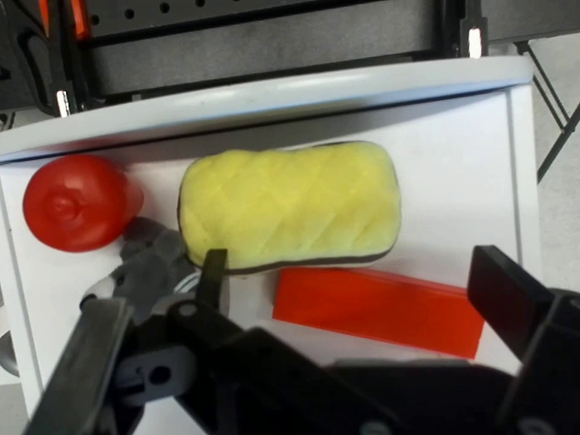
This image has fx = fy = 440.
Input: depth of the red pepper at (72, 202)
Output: about 6.4 inches
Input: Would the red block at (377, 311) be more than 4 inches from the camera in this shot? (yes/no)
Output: yes
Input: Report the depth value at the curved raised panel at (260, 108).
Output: about 6.1 inches
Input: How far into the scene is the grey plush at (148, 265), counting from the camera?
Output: about 6.4 inches
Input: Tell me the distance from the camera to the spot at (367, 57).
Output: about 12.9 inches
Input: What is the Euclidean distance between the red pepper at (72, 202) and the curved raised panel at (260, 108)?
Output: about 3.1 inches
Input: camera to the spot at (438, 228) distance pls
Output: about 8.2 inches
